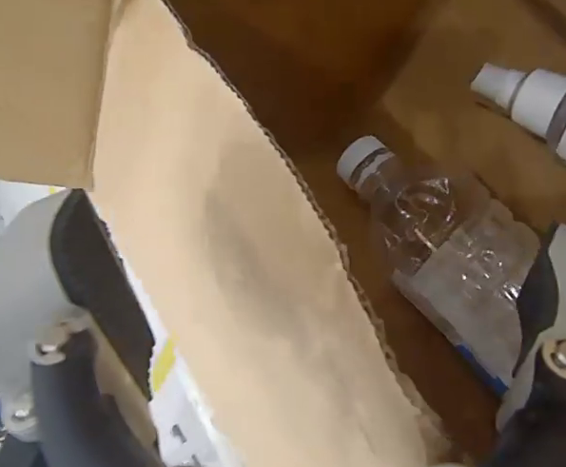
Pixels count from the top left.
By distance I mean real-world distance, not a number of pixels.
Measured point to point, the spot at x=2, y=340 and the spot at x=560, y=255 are 11.5 centimeters apart.
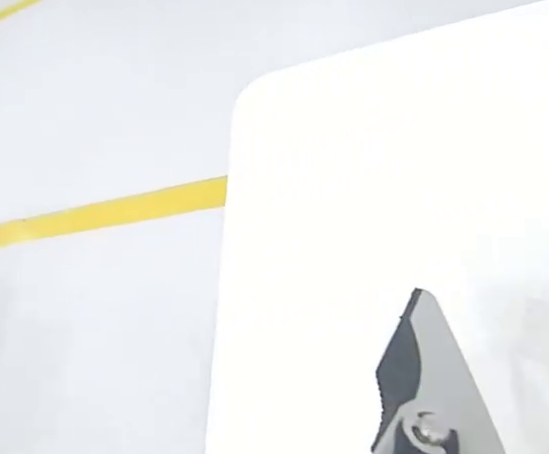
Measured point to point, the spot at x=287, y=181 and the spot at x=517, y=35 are 27.3 centimeters apart.
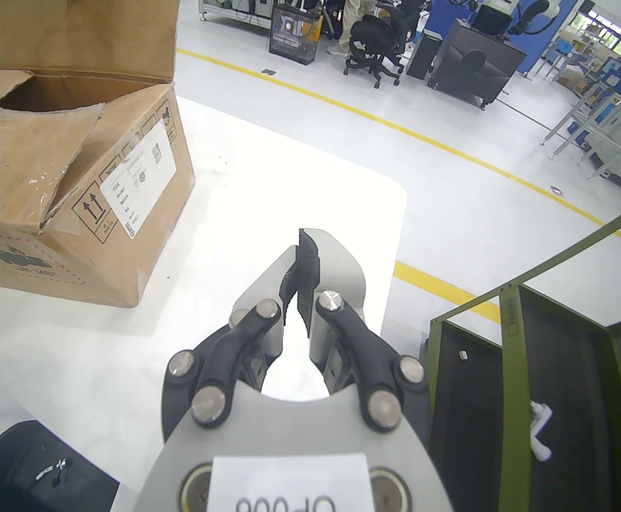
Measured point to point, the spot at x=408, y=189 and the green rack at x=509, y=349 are 120.8 centimeters apart.
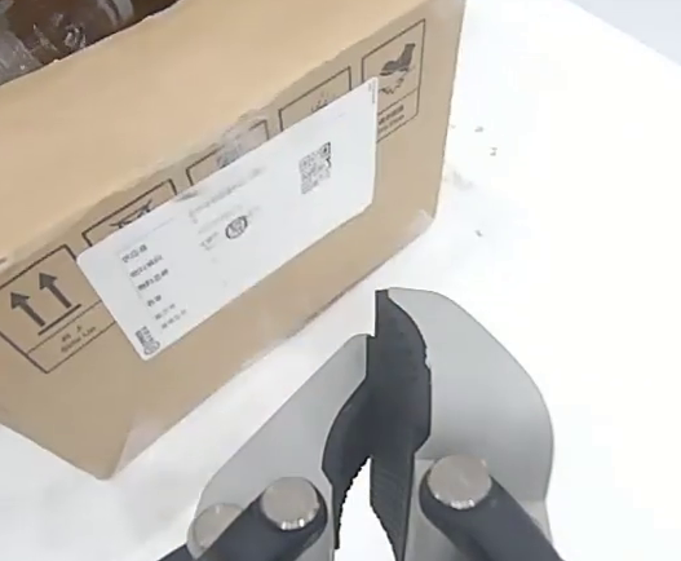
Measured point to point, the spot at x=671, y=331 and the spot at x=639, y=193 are 9.6 centimeters apart.
